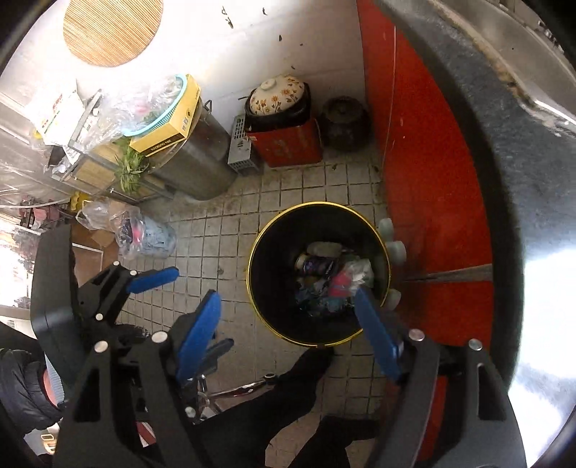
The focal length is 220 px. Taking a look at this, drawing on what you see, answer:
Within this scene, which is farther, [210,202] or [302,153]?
[210,202]

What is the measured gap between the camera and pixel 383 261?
0.34m

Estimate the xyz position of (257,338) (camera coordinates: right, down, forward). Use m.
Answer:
(-0.136, 0.426, 0.846)

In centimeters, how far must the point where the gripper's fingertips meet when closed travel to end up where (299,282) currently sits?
43.6

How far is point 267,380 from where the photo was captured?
748 mm

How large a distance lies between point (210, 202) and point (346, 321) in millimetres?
897

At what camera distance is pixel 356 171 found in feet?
2.91

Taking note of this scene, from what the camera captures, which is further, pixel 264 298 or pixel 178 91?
pixel 178 91

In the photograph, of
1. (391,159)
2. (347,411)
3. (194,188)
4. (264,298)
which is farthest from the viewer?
(194,188)

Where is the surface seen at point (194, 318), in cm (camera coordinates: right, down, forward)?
(-4.1, 3.5, 8.4)

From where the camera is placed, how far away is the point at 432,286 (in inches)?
10.84

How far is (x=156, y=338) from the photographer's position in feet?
0.22

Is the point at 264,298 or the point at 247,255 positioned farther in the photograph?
the point at 247,255

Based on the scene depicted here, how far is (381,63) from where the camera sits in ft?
1.24

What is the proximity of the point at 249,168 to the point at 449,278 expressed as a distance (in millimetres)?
898

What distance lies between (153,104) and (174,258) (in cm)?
78.7

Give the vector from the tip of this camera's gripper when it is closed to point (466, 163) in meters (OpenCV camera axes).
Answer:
(0.166, -0.106, 0.021)

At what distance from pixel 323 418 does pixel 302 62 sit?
4.680 ft

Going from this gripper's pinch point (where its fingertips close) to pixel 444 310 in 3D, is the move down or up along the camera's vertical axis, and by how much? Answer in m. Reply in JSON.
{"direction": "down", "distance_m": 0.057}

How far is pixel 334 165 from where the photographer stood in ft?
3.02

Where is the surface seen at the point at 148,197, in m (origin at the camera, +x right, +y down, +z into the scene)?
(-0.839, -0.235, 1.097)

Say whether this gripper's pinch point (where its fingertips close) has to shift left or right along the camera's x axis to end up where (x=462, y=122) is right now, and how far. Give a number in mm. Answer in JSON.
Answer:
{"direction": "right", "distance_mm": 121}

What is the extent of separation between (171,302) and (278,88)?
3.672 ft

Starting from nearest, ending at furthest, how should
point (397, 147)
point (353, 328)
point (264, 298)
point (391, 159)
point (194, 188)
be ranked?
point (353, 328)
point (264, 298)
point (397, 147)
point (391, 159)
point (194, 188)

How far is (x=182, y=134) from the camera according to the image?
2.119 feet

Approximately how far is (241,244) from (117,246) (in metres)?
1.08

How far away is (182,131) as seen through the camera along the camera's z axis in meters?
0.65
